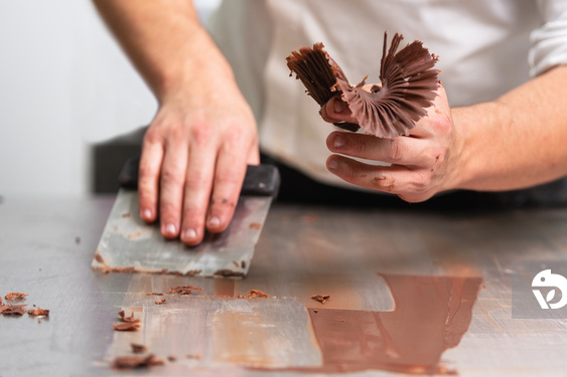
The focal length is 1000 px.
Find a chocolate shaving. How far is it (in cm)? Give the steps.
Position in the image: (382, 99)
Endpoints: (289, 68), (434, 95)
Size in pixels = sqrt((434 - 289)**2 + (95 - 68)**2) = 147 px
Physical size ~ 13.2 cm
Depth = focal length * physical size / size in pixels = 1000 * 13.2 / 147 = 89.8 cm
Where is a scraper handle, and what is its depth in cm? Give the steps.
Position in the image: (251, 183)
Endpoints: (120, 173), (279, 181)
Size in pixels = sqrt((279 - 120)**2 + (181 - 173)**2) = 159 px
Physical size ~ 17.9 cm
Depth = focal length * physical size / size in pixels = 1000 * 17.9 / 159 = 112.6 cm
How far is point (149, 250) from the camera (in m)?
1.065
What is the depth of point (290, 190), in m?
1.479
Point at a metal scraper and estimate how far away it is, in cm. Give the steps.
Position in the image: (174, 254)
Endpoints: (98, 246), (265, 218)
Size in pixels = sqrt((265 - 98)**2 + (246 - 218)**2) = 169 px
Physical size ~ 18.3 cm
Depth = focal length * physical size / size in pixels = 1000 * 18.3 / 169 = 108.3 cm
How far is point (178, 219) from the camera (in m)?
1.083
